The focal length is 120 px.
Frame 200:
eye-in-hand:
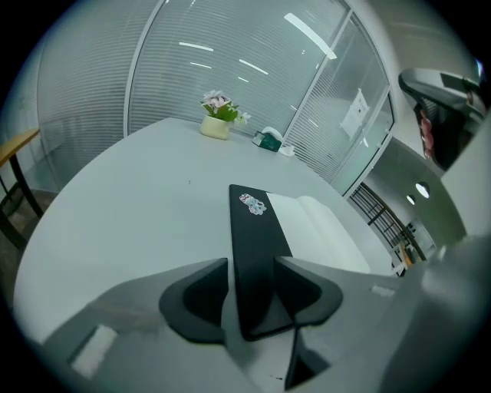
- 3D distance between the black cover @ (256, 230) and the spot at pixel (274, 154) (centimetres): 55
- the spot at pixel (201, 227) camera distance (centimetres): 12
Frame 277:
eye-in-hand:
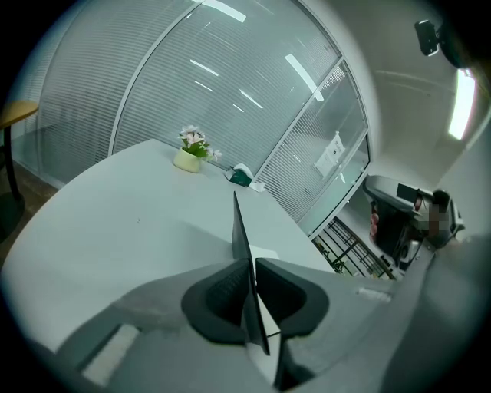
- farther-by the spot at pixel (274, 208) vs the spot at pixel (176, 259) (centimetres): 56
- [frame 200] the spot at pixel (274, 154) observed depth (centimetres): 59
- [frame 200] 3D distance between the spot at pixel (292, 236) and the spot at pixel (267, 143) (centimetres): 58
